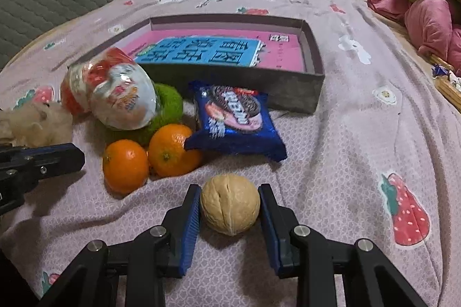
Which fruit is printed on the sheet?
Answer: Strawberry
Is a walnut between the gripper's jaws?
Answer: Yes, a walnut is between the two jaws.
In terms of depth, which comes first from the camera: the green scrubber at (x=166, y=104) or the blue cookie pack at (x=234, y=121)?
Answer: The blue cookie pack, by the look of it.
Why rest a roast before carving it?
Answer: Resting helps the meat keep its juices when it is cut.
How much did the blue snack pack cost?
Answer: I can't tell its price from the photo.
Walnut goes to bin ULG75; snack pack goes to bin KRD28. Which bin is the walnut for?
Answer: The walnut goes to bin ULG75.
